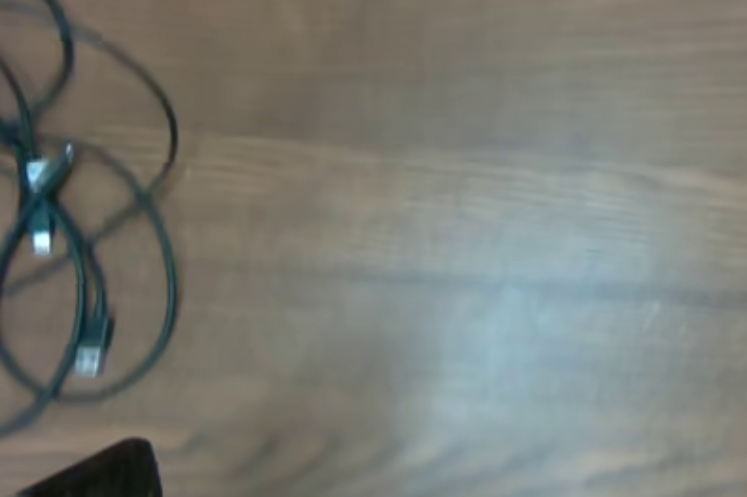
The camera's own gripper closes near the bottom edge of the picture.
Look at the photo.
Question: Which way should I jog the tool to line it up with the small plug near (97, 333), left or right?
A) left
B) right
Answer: A

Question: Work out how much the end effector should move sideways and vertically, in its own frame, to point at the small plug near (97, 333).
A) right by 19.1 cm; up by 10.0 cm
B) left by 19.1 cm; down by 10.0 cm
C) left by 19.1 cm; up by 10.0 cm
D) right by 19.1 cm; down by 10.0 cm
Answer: B

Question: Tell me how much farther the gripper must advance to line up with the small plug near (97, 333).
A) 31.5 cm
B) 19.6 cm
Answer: B

